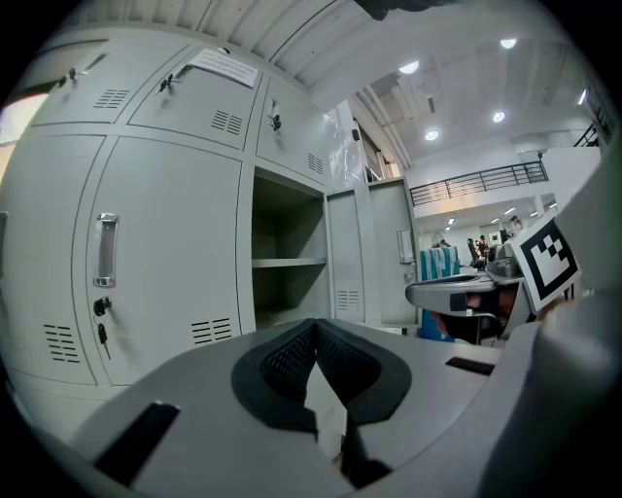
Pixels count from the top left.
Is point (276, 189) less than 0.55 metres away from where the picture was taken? Yes.
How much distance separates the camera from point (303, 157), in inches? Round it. 16 inches.
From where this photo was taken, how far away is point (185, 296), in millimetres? 184 millimetres.
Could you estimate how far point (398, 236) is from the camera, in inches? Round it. 14 inches.
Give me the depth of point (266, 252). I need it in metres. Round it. 0.73 metres.
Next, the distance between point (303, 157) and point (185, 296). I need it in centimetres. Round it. 46 centimetres.
